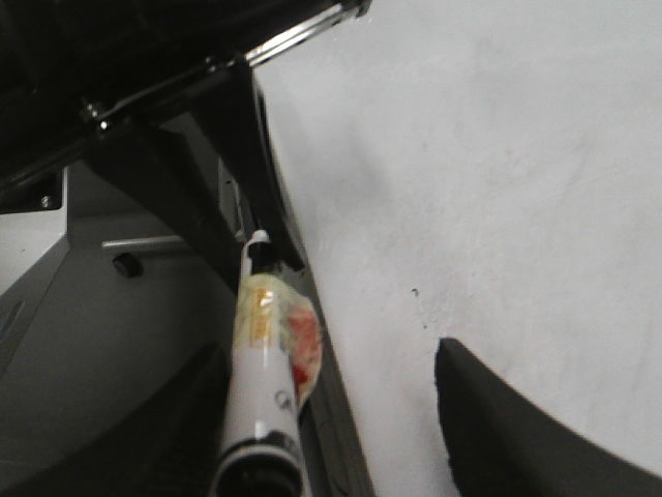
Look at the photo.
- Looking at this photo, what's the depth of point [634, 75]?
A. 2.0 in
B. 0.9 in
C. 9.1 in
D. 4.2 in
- C
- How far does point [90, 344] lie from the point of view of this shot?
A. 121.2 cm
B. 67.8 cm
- A
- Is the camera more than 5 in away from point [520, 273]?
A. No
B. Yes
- B
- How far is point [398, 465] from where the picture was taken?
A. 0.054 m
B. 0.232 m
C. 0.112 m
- B
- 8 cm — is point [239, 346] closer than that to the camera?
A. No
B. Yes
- A
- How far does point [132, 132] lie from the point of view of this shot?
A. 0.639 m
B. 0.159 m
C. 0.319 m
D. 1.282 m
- B
